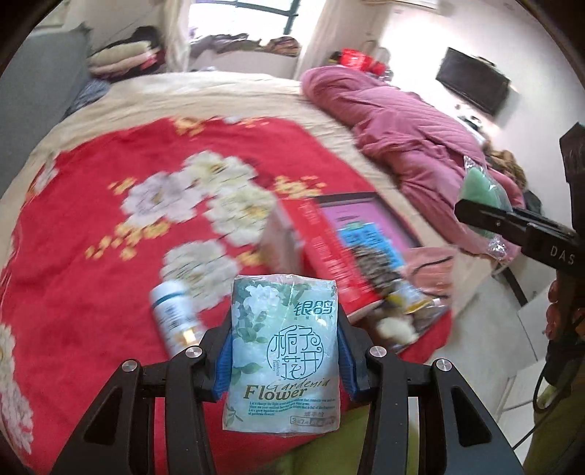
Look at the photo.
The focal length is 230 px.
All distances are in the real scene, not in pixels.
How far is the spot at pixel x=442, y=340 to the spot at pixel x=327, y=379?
About 408 millimetres
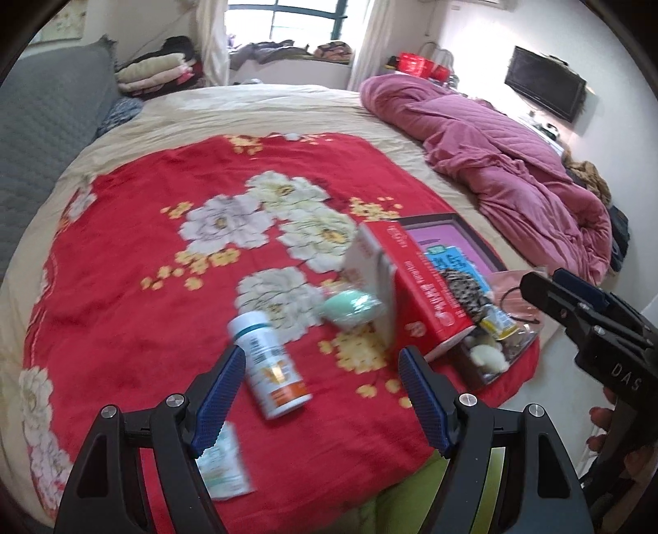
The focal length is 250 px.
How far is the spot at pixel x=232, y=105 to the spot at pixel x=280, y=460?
About 1265 millimetres
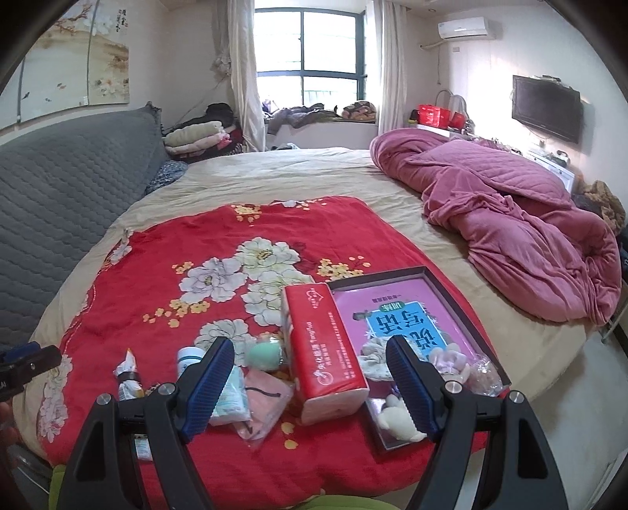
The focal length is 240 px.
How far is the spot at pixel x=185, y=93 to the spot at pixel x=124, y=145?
About 1574 millimetres
